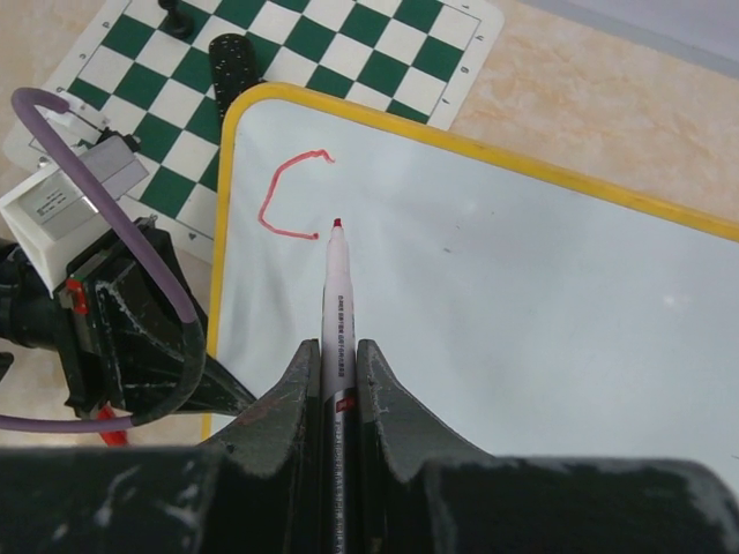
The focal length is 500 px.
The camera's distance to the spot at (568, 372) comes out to 243mm.
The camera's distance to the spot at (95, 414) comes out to 276mm.
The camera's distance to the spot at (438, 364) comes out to 257mm.
